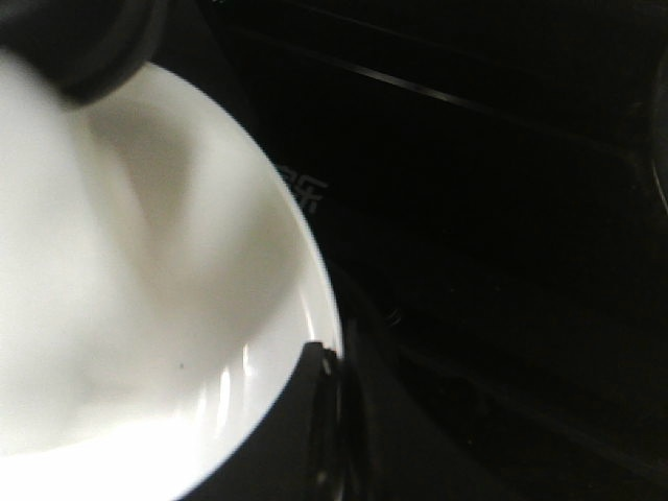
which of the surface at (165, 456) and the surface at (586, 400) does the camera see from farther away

the surface at (586, 400)

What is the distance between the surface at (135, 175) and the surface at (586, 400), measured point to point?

167 millimetres

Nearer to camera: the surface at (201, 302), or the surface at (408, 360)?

the surface at (201, 302)

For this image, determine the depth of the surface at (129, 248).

142 millimetres

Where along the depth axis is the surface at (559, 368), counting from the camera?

187 millimetres

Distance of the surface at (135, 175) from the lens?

143 millimetres

